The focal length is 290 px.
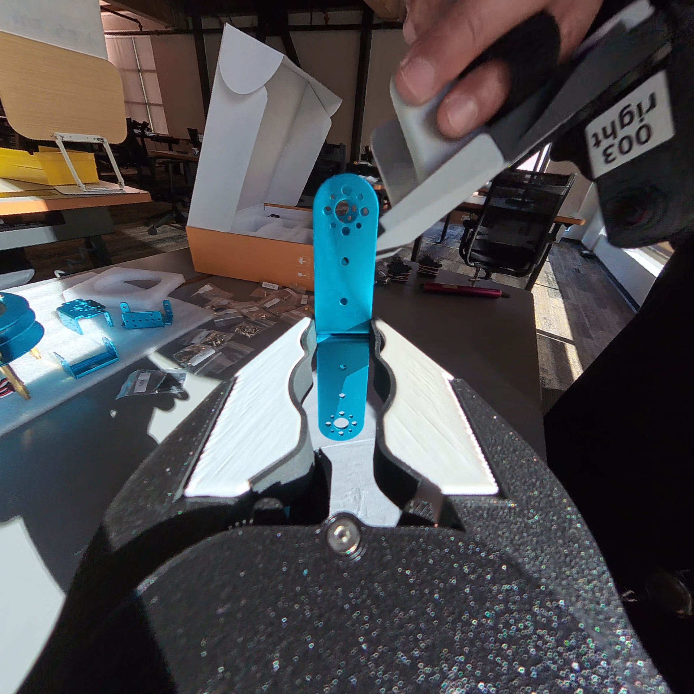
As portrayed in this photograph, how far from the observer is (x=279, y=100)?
0.577m

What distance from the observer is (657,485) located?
224 mm

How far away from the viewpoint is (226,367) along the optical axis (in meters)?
0.350

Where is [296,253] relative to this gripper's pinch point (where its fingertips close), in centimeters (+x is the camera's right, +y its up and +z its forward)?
(-8.8, 15.0, 35.9)

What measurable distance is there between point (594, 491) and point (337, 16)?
7464 mm

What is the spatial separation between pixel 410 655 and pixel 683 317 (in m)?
0.339

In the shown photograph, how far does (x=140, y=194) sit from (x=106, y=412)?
117.1 centimetres

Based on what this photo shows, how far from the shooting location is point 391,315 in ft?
1.651

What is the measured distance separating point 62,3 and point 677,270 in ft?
4.852

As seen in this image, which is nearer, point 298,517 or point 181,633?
point 181,633

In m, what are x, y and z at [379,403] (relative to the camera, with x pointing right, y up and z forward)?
(0.036, -0.063, 0.327)

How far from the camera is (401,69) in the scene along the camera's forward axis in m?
0.111

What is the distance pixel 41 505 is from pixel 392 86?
33.4cm

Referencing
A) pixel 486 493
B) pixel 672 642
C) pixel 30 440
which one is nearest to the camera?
pixel 486 493

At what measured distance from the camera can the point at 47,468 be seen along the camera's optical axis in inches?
9.07

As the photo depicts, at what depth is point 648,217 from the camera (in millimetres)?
152

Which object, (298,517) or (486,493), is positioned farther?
(298,517)

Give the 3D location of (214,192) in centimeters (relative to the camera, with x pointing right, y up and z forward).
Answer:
(-22.1, 25.7, 48.5)

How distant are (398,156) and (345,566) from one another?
0.581ft

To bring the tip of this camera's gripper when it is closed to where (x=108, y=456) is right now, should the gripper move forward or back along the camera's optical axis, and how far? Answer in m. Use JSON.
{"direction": "forward", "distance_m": 0.091}

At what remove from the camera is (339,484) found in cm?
24.4

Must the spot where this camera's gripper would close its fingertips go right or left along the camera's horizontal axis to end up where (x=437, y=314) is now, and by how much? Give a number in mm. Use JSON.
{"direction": "right", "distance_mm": 164}

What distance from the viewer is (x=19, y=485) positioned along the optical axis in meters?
0.217

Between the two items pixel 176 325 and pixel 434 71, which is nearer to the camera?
pixel 434 71

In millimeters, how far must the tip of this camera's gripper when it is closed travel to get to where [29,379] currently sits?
359

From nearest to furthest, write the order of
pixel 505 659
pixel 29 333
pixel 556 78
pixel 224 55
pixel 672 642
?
pixel 505 659 < pixel 556 78 < pixel 672 642 < pixel 29 333 < pixel 224 55

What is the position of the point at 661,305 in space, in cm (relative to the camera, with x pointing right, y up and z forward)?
(28.2, 3.7, 26.1)
